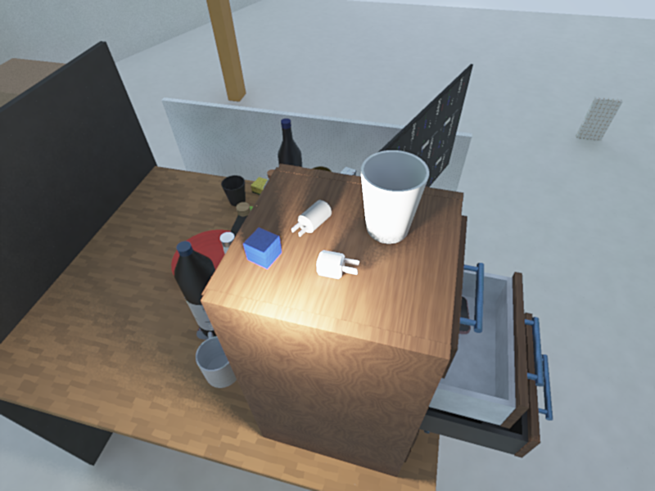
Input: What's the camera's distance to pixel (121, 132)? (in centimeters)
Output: about 134.6 cm
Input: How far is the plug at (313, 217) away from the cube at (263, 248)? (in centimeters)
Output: about 8.6 cm
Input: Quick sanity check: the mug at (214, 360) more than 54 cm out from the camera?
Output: yes
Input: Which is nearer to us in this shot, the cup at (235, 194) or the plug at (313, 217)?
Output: the plug
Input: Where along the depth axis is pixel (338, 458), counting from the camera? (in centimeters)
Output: about 84.5 cm
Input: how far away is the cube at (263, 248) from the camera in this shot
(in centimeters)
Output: about 50.1 cm
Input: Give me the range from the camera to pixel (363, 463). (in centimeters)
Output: about 82.0 cm
